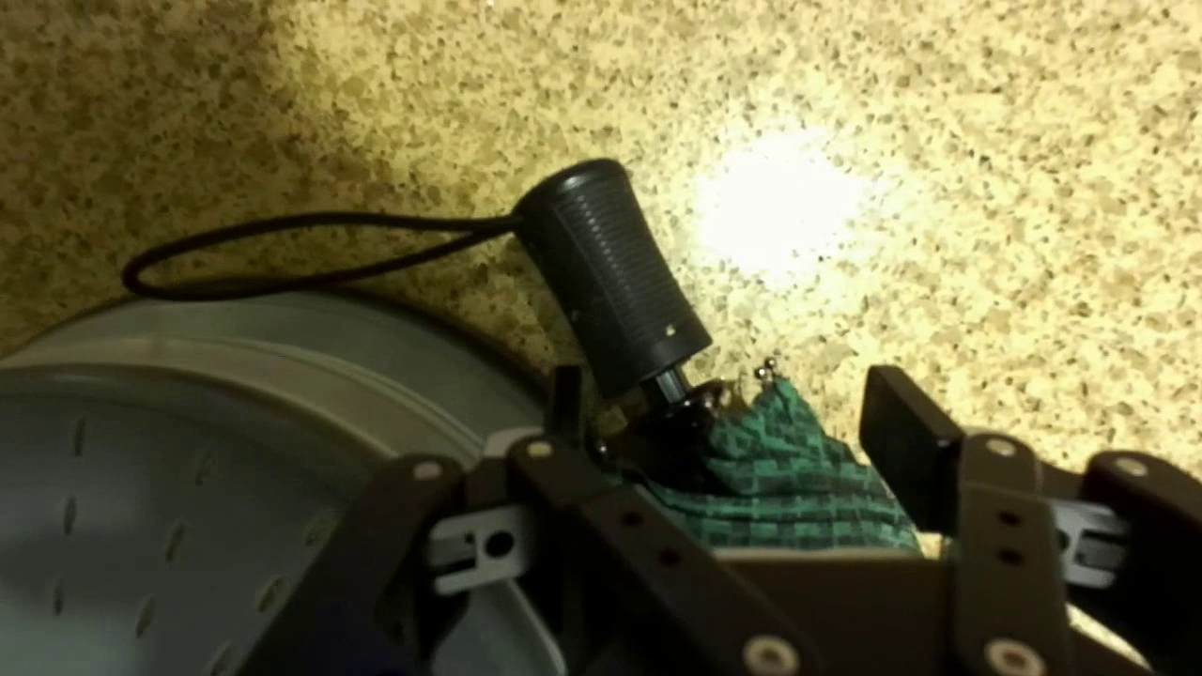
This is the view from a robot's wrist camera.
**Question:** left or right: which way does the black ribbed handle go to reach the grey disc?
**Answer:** left

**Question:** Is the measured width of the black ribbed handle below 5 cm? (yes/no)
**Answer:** yes

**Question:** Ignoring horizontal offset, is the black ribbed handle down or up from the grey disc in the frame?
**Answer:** up

